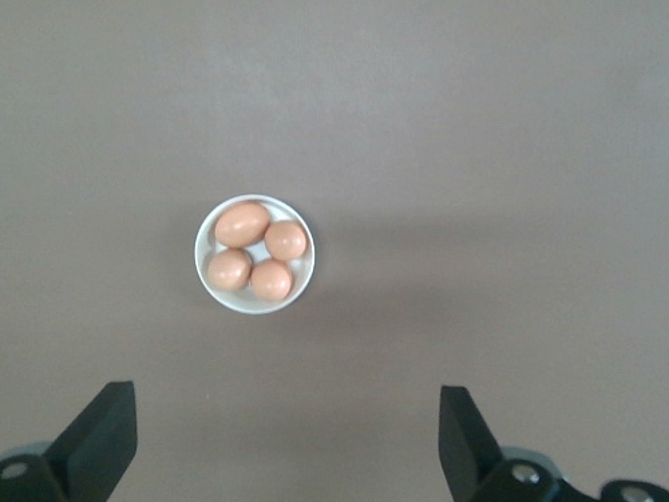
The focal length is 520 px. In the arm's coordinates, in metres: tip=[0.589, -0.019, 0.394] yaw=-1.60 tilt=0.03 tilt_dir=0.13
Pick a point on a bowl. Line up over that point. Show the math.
Bowl: pixel (208, 279)
Going straight down, the gripper lands at: (315, 230)
Gap right in the picture ≈ -0.107 m
Gap up in the picture ≈ -0.043 m
Picture right, in the arm's axes = (cos(yaw), sin(yaw)) = (cos(-1.60), sin(-1.60)) = (-0.029, -1.000)
Picture up, in the arm's axes = (-sin(yaw), cos(yaw)) = (1.000, -0.029)
Move = gap right · picture right + gap up · picture up = -0.107 · (-0.029, -1.000) + (-0.043) · (1.000, -0.029) = (-0.040, 0.108) m
New position = tip + move = (0.589, -0.019) + (-0.040, 0.108) = (0.549, 0.089) m
Distance to move = √((-0.040)² + 0.108²) = 0.115 m
Lined up to begin with (within 0.02 m)? 0.115 ≥ 0.02, so no
